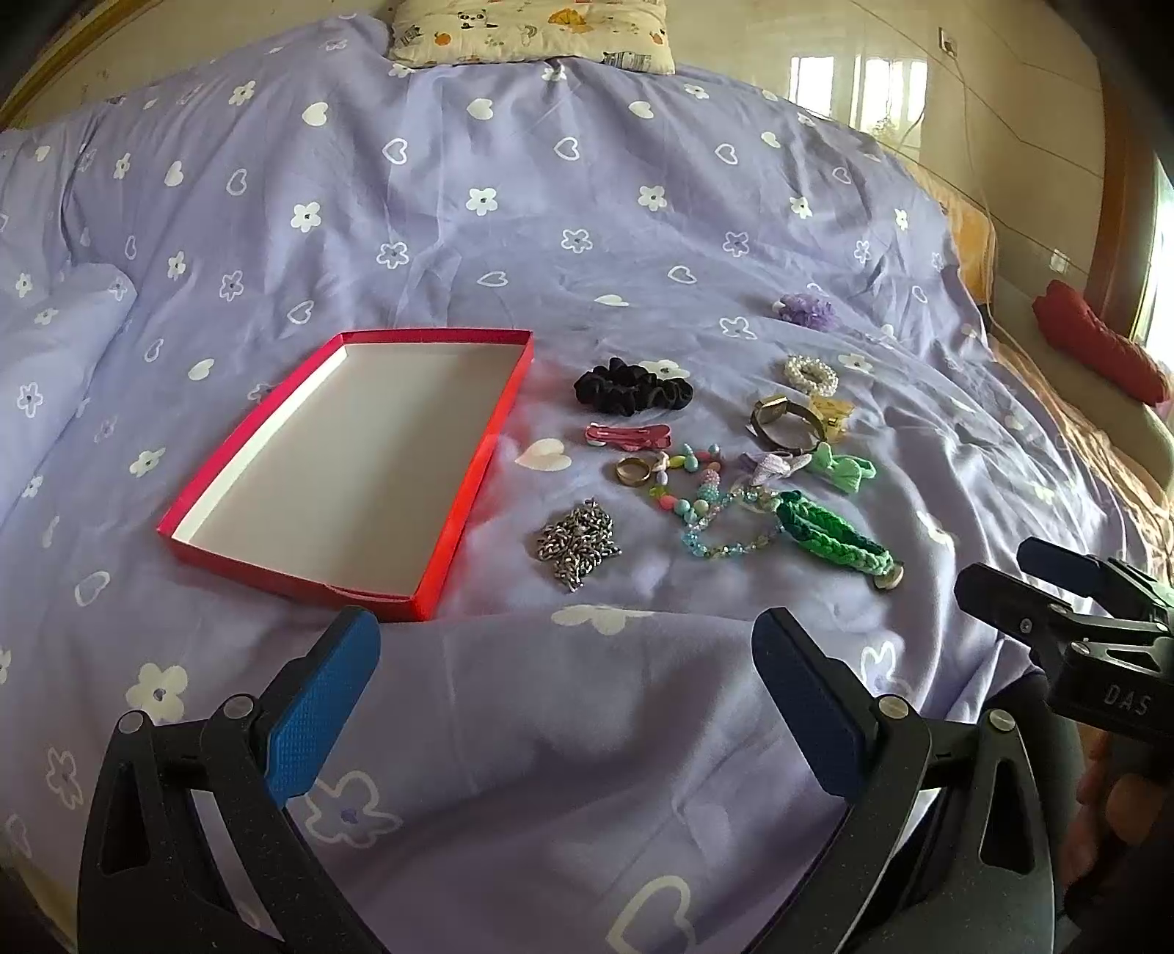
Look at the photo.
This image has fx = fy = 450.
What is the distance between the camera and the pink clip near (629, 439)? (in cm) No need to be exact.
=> 31 centimeters
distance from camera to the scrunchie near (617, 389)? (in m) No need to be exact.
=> 0.33 meters
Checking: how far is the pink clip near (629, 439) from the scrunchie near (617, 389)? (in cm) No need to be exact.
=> 5 centimeters
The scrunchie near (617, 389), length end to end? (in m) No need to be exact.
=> 0.08 meters
